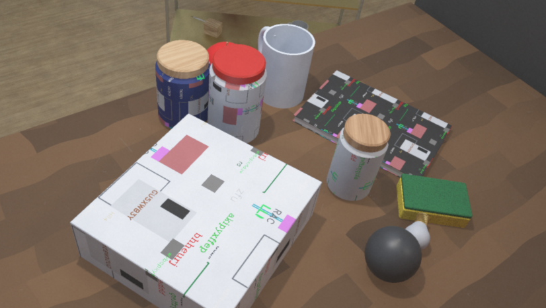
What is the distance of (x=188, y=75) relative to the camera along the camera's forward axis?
2.257 ft

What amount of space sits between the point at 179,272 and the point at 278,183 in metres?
0.164

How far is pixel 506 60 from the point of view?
99.9 centimetres

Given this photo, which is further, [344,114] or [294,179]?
[344,114]

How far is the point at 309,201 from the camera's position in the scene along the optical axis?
617 millimetres

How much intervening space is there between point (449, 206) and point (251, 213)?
10.89 inches

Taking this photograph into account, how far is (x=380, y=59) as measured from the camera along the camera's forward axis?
3.094 feet

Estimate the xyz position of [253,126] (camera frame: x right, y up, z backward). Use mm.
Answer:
(-28, 40, -738)

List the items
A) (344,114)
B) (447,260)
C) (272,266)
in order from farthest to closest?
(344,114) > (447,260) > (272,266)

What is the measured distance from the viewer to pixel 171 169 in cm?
62.3

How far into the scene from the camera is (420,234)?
64.9cm

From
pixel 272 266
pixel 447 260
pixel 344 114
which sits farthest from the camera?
pixel 344 114

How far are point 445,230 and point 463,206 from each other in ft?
0.130

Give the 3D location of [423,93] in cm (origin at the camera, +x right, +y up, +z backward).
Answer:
(25.8, 10.3, -89.2)

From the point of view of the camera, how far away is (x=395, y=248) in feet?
1.946

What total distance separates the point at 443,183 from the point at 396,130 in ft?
0.400

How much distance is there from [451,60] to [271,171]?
50.7 cm

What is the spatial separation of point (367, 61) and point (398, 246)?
1.430ft

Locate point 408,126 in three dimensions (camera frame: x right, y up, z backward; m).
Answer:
(0.212, 0.043, -0.812)

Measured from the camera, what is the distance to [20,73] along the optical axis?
1.992m

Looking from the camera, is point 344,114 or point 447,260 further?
point 344,114

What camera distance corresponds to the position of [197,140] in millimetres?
660
